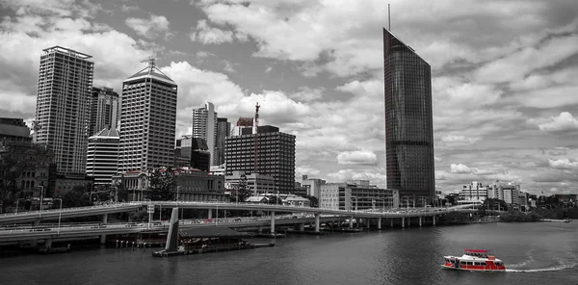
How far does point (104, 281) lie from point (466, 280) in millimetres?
58555

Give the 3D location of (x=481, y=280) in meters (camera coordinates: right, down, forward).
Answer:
(32.64, 23.48, 76.62)

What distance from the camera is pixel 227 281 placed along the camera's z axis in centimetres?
7019

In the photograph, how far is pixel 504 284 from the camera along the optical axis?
241ft

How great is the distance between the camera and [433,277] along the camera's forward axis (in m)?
77.8

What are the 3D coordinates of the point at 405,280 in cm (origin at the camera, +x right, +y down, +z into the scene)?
(1917, 2282, 7450)

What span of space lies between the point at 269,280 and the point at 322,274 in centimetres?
1132

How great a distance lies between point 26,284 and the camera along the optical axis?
64312mm

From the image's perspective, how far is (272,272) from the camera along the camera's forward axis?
258 ft

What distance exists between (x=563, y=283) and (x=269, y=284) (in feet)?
158

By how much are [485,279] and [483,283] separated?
363cm

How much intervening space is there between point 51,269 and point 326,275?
46671mm

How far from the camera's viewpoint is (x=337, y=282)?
7244 cm

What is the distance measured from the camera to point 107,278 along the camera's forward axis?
7006 centimetres

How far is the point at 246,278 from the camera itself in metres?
72.8

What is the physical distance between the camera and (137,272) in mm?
75062

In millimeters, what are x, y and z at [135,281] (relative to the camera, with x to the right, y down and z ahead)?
(-23284, 21094, 68375)

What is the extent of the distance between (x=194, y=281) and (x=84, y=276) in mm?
17529
